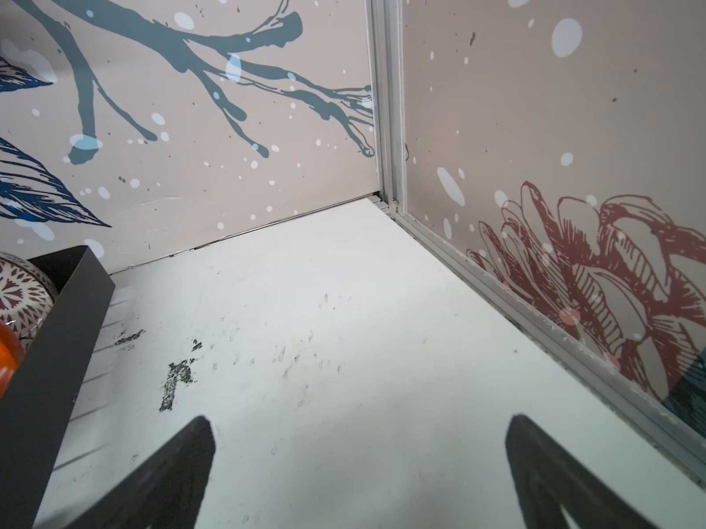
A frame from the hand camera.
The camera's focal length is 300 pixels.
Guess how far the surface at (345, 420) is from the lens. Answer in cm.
About 21.5 centimeters.
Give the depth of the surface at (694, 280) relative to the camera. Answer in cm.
The depth is 19.1 centimeters.
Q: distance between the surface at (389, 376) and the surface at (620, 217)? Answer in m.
Around 0.211 meters, point to point.
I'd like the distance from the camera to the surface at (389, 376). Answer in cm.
That's 23.8 centimeters.
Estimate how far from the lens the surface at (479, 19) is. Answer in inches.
Maybe 10.9 inches.
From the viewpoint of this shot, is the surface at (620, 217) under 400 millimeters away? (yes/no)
yes
